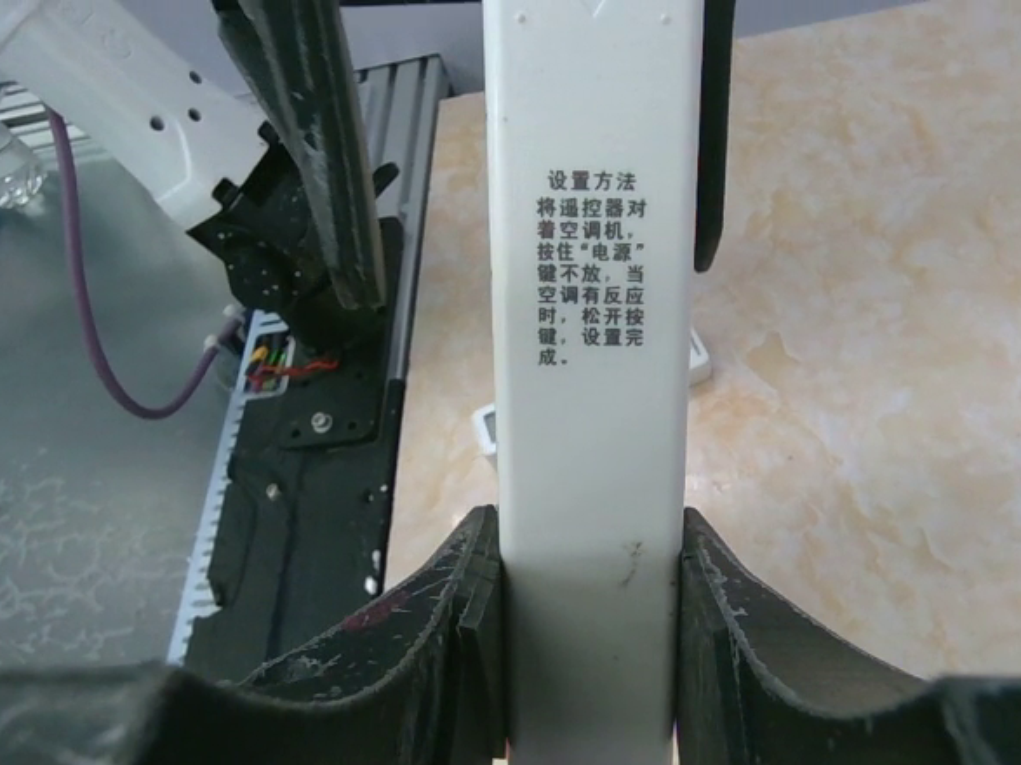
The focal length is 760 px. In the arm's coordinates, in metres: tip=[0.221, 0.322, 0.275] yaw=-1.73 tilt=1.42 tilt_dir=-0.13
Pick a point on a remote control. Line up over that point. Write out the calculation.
Remote control: pixel (595, 348)
Going straight down, the gripper lands at: (590, 525)
Gap right in the image: about 0.010 m
Gap up in the image: about 0.005 m
Image right, in the arm's axes = (cos(yaw), sin(yaw)) = (cos(-1.73), sin(-1.73)) = (-0.159, -0.987)
Image up, in the arm's axes = (-sin(yaw), cos(yaw)) = (0.987, -0.159)
Move = gap right * image right + gap up * image up = 0.010 * (-0.159, -0.987) + 0.005 * (0.987, -0.159) = (0.003, -0.011) m
Goal = tip + move = (0.221, 0.322) + (0.003, -0.011) = (0.224, 0.311) m
Distance to move = sqrt(0.003^2 + (-0.011)^2) = 0.011 m
Lined up already (within 0.02 m)? 0.011 < 0.02, so yes
